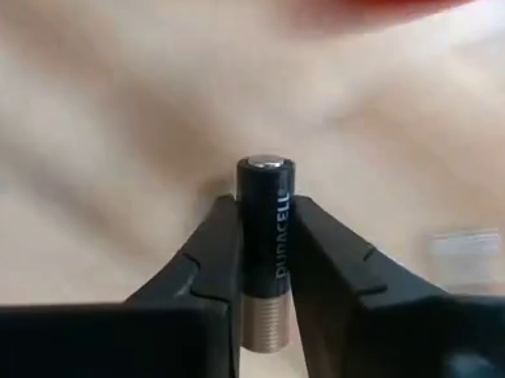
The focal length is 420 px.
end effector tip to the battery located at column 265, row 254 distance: 0.6 in.
